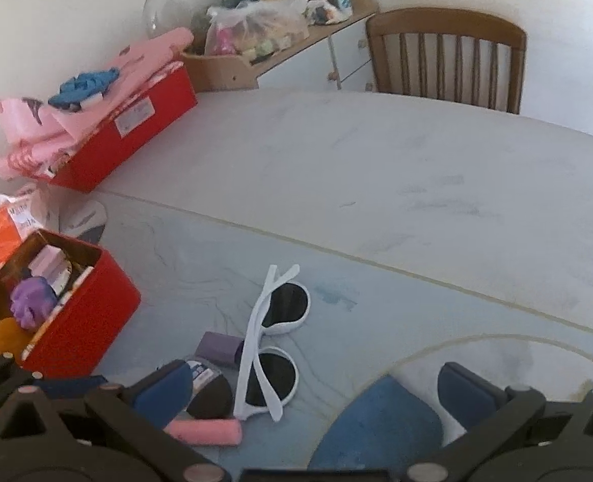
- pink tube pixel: column 205, row 431
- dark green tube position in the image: Not visible.
